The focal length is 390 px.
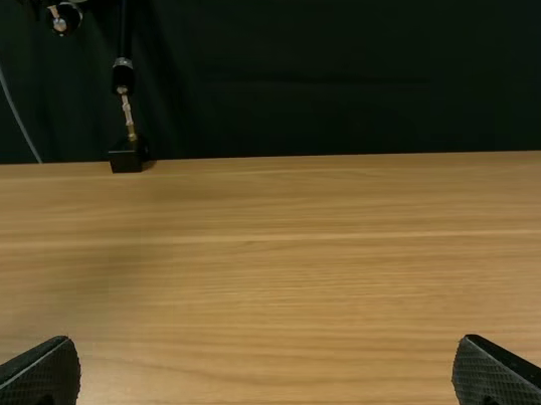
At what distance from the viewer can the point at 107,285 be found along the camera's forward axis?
0.356 metres

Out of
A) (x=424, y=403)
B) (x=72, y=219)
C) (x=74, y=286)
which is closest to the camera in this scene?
(x=424, y=403)

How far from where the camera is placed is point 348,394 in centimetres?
25.3

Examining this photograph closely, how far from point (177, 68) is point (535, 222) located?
1.880 ft

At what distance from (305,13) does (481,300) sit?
0.503 metres

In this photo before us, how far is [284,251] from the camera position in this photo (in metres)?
0.397

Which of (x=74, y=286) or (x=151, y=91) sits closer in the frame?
(x=74, y=286)

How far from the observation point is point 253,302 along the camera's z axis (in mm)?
332

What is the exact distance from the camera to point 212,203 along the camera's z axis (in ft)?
1.614

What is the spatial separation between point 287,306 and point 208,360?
81 millimetres

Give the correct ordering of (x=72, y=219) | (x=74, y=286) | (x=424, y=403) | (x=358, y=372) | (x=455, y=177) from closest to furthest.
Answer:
(x=424, y=403) < (x=358, y=372) < (x=74, y=286) < (x=72, y=219) < (x=455, y=177)

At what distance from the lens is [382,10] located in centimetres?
62.1

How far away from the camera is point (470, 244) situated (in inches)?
15.72

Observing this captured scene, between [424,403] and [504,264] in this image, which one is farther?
[504,264]

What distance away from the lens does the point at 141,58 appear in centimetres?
67.0

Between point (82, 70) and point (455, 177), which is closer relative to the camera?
point (455, 177)

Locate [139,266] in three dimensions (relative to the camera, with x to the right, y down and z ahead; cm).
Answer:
(-13.0, 6.4, 38.2)

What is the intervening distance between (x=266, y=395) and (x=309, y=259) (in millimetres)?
155

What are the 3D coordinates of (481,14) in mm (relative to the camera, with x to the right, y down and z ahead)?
(328, -293, 618)

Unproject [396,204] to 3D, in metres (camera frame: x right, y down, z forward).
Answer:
(0.153, 0.003, 0.477)

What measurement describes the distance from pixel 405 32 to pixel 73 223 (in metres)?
0.567

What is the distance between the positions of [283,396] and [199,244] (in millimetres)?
198

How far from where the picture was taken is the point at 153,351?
289 millimetres
